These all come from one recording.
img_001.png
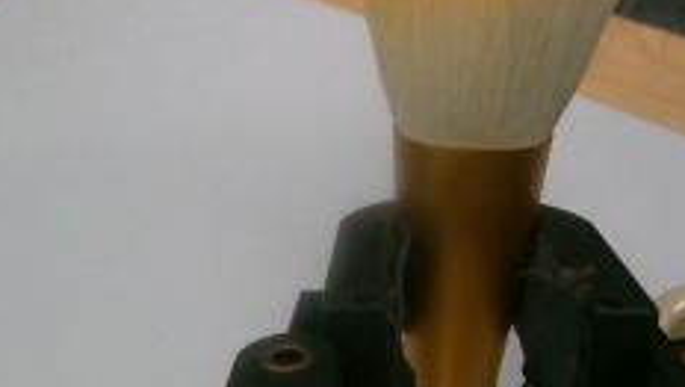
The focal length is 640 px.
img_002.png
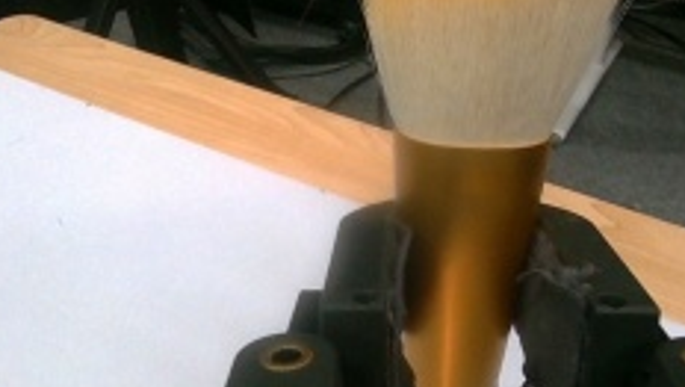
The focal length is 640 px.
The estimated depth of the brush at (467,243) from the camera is 8.9cm.
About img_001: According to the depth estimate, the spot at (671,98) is 36.5cm from the camera.
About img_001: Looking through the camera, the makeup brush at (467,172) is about 8.4cm away.
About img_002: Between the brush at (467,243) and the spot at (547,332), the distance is 1.6cm.
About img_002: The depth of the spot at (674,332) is 31.7cm.
